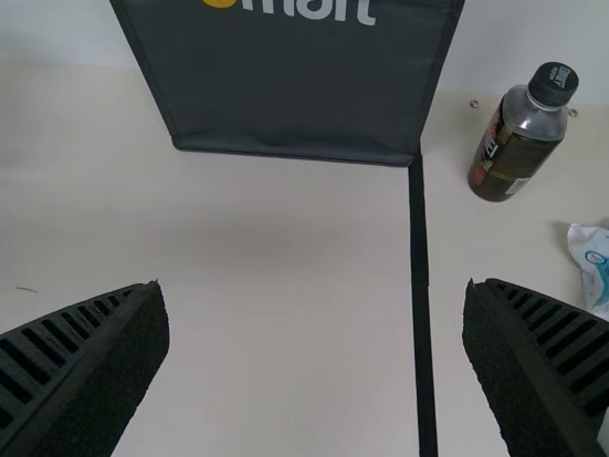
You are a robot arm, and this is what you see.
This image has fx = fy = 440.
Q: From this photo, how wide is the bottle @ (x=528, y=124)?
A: About 0.069 m, judging by the image.
